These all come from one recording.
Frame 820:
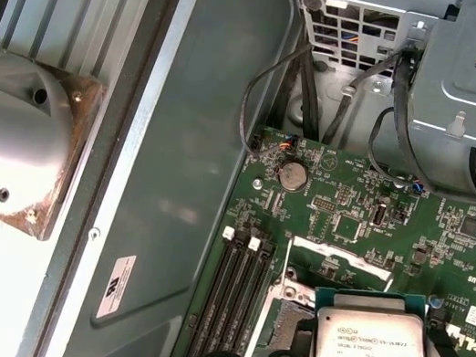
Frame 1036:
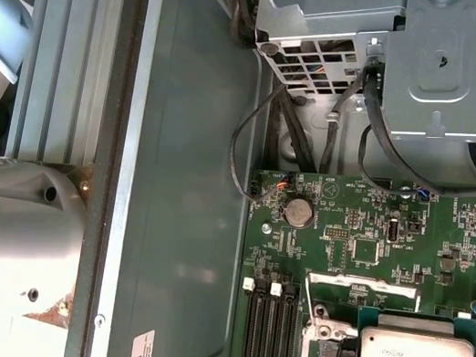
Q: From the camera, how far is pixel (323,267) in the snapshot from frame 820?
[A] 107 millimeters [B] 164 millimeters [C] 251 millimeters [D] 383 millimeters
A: C
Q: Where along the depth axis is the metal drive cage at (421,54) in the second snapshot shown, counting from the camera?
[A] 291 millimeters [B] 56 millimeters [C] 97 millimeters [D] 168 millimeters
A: D
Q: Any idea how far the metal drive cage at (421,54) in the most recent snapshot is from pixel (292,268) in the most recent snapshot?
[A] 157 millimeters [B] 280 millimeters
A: A
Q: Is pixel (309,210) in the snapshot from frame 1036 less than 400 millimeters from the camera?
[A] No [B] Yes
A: B
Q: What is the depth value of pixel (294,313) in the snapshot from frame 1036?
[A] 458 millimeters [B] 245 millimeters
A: B
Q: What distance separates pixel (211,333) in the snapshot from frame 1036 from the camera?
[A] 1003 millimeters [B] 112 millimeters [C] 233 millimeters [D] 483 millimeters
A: C
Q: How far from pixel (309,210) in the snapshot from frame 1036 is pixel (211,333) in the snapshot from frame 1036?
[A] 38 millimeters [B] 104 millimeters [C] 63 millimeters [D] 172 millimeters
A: B
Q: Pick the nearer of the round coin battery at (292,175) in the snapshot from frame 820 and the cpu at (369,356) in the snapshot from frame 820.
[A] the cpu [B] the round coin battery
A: A
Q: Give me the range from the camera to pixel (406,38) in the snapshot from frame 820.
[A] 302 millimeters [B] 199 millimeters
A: B
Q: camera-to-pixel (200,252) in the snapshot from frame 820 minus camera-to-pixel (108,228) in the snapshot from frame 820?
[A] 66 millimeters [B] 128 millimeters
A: B
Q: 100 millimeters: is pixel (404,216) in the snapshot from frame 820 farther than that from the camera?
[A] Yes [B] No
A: A
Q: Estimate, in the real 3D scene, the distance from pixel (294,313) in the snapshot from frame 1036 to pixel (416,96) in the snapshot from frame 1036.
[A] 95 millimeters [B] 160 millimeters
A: B
